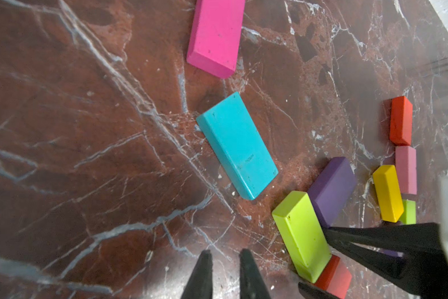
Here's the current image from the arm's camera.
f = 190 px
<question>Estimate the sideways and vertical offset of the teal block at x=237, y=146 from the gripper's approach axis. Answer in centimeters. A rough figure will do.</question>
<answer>Aligning the claw with the teal block at x=237, y=146 in the tool frame takes 1 centimeter right and 4 centimeters up.</answer>
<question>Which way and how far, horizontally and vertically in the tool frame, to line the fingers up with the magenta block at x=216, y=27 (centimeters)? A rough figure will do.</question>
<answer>The gripper should go 1 centimeter left and 10 centimeters up.</answer>
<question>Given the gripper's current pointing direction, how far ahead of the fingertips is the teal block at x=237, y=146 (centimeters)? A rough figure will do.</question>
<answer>4 centimeters.</answer>
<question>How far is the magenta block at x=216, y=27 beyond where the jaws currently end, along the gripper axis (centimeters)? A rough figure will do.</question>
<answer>7 centimeters along the approach axis.</answer>
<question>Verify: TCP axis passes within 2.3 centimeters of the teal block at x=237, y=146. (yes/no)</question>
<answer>no</answer>
